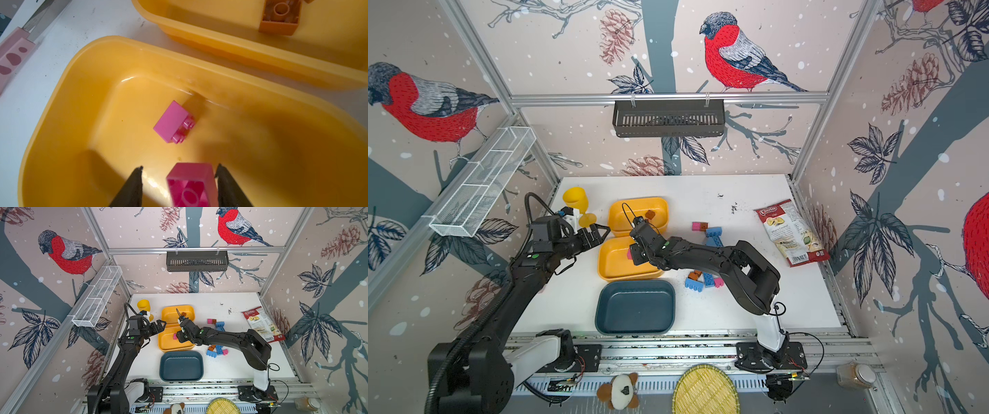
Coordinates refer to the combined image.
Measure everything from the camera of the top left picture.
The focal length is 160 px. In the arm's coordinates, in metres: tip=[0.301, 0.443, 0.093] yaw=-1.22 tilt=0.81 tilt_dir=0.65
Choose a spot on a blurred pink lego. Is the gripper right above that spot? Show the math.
Blurred pink lego: pixel (191, 191)
Spot straight below the gripper: (192, 167)
Gap right in the picture ≈ -0.001 m
Gap up in the picture ≈ -0.014 m
Picture right, in the arm's axes = (cos(yaw), sin(yaw)) = (cos(-1.22), sin(-1.22)) = (0.344, -0.939)
Picture up, in the arm's axes = (-sin(yaw), cos(yaw)) = (0.939, 0.344)
Move = gap right · picture right + gap up · picture up = -0.001 · (0.344, -0.939) + (-0.014) · (0.939, 0.344) = (-0.013, -0.004) m
Goal = tip + move = (0.301, 0.443) + (-0.013, -0.004) = (0.288, 0.439) m
Length of the move = √((-0.013)² + (-0.004)²) = 0.014 m
Lined up (within 0.02 m)? 0.014 < 0.02, so yes
